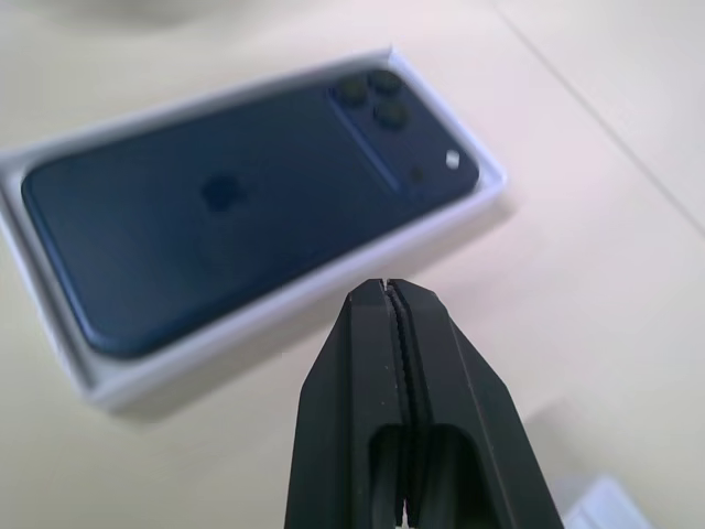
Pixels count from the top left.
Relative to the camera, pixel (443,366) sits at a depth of 6.6 cm.
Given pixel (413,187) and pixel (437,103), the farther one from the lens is pixel (437,103).
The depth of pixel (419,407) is 6.1 cm.
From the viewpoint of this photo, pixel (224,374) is 13.1 cm away.
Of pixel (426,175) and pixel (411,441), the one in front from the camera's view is pixel (411,441).
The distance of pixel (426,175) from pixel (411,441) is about 13.8 cm.
